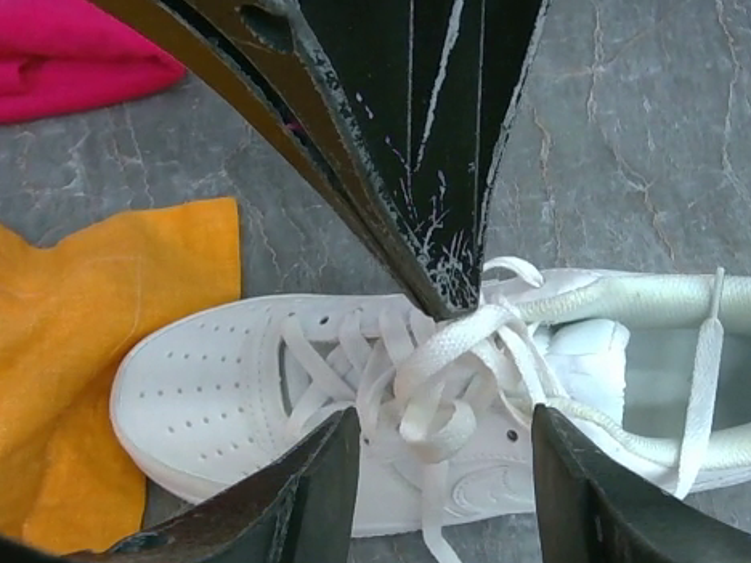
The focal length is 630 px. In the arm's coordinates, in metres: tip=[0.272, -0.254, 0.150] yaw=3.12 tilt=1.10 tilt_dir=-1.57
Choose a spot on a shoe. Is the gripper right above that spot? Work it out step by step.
Shoe: pixel (708, 382)
Going straight down, the gripper lands at: (452, 436)
Error right in the image ~ 0.086 m
Error up in the image ~ 0.019 m
Image right, in the arm's axes = (cos(yaw), sin(yaw)) = (cos(3.12), sin(3.12)) = (-1.000, 0.022)
Image up, in the arm's axes = (-sin(yaw), cos(yaw)) = (-0.022, -1.000)
Move = error right * image right + error up * image up = 0.086 * (-1.000, 0.022) + 0.019 * (-0.022, -1.000) = (-0.086, -0.017) m
Target = tip + move = (0.272, -0.254) + (-0.086, -0.017) = (0.186, -0.271) m
Length of the move = sqrt((-0.086)**2 + (-0.017)**2) = 0.088 m
Lined up (within 0.02 m)? 0.088 >= 0.02, so no
